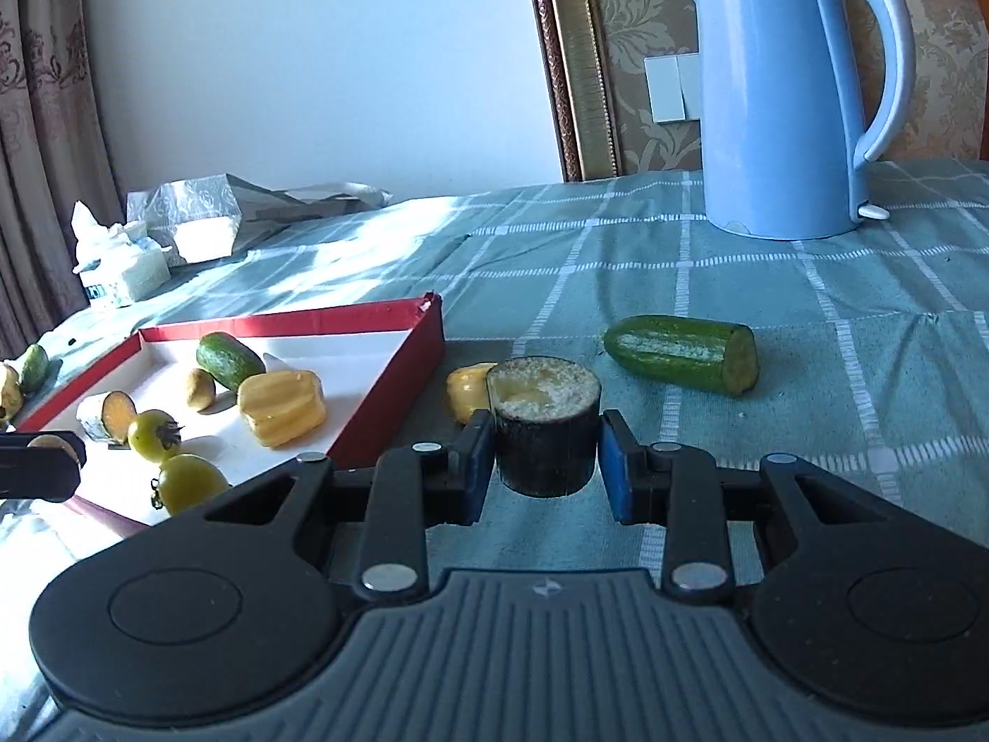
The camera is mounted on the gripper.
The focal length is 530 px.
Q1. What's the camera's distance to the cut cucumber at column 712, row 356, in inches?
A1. 8.8 in

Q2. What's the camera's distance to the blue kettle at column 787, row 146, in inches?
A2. 14.3 in

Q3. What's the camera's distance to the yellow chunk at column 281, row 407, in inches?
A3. 9.9 in

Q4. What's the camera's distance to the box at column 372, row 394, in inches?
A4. 8.9 in

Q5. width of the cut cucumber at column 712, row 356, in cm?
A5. 3.1 cm

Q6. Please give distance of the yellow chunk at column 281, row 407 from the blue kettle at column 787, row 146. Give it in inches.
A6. 15.1 in

